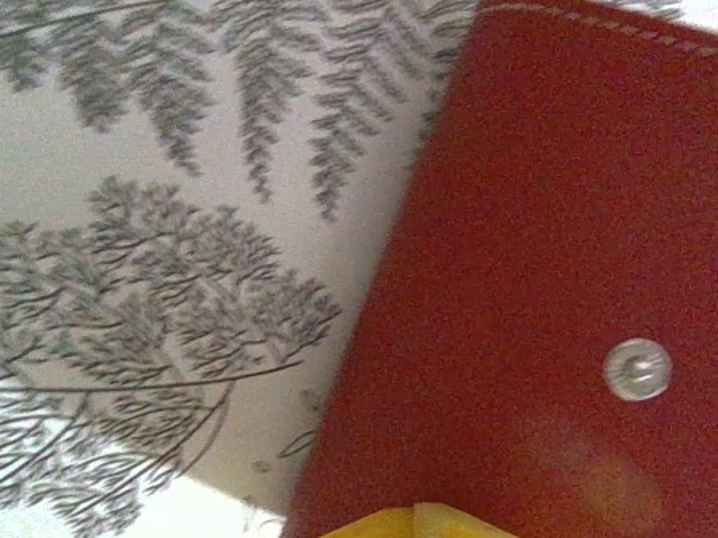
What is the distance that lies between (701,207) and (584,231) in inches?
0.67

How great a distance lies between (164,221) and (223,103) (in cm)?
2.2

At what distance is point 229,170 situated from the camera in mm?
110

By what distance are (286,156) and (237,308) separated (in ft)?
0.093

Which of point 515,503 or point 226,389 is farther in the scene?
point 226,389

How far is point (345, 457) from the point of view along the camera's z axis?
105 millimetres

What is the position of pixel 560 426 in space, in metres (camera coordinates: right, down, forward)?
(0.031, 0.024, 0.092)

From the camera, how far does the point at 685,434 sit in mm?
86

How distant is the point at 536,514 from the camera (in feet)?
0.299

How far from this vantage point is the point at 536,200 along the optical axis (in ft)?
0.318

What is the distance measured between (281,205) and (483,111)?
0.127 feet

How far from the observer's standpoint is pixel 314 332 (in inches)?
4.65

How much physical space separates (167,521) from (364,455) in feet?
0.125

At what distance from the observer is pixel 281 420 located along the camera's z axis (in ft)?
0.383

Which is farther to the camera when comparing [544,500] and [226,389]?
[226,389]

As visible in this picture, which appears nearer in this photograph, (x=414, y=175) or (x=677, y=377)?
(x=677, y=377)

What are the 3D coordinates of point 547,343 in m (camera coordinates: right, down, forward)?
(0.029, 0.011, 0.094)

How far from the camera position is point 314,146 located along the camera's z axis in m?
0.116

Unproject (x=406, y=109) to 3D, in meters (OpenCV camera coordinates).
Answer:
(0.009, -0.031, 0.122)

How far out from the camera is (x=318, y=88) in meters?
0.115
